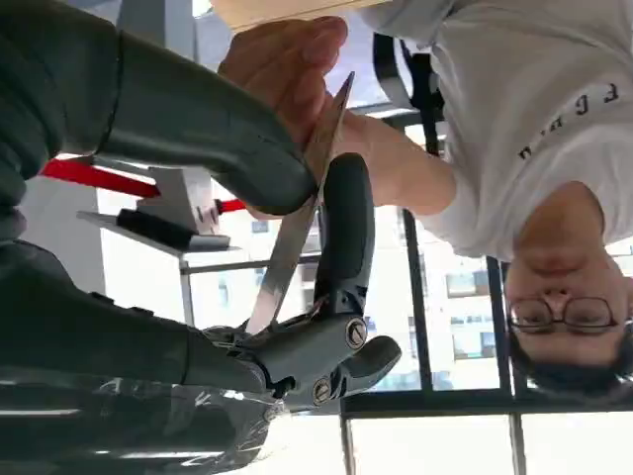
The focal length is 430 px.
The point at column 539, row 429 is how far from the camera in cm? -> That's 334 centimetres.
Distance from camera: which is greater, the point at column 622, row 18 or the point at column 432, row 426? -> The point at column 432, row 426 is the more distant one.
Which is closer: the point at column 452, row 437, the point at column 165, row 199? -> Pretty sure it's the point at column 165, row 199.
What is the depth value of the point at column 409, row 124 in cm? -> Depth: 323 centimetres.
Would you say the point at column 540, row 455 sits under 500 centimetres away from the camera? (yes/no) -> Yes.
